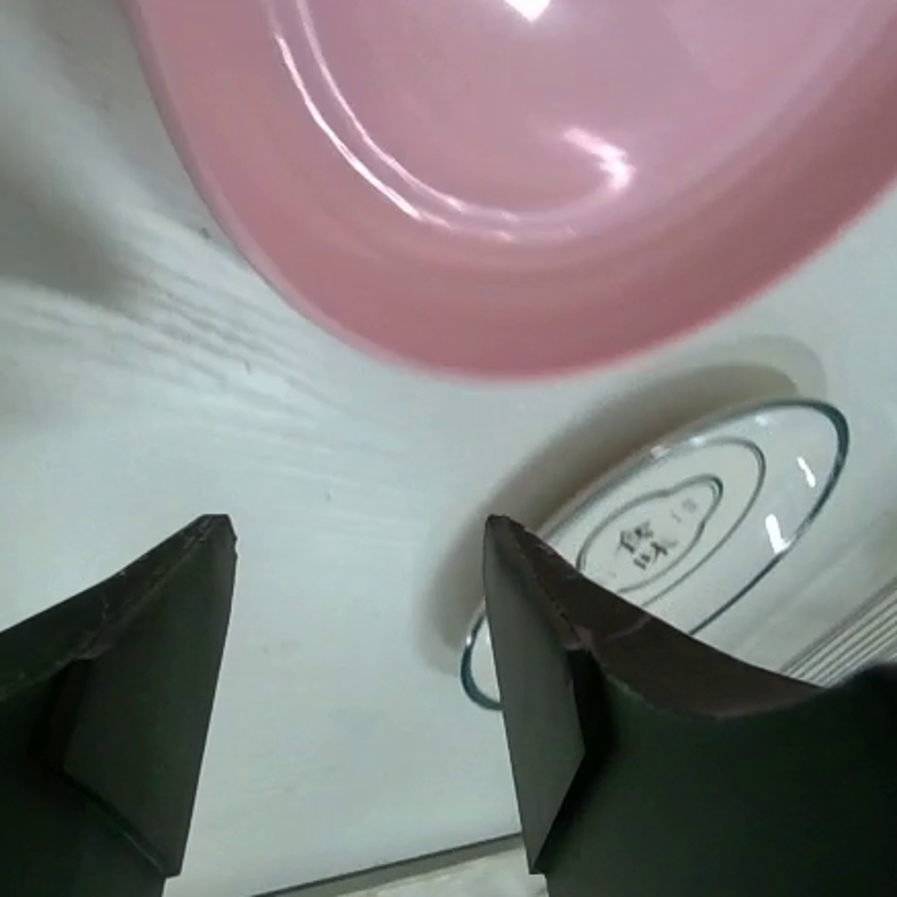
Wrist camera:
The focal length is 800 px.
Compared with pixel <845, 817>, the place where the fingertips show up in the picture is higher.
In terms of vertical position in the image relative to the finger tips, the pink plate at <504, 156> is further up.
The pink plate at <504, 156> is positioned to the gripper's right.
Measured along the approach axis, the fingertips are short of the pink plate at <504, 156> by 7 cm.
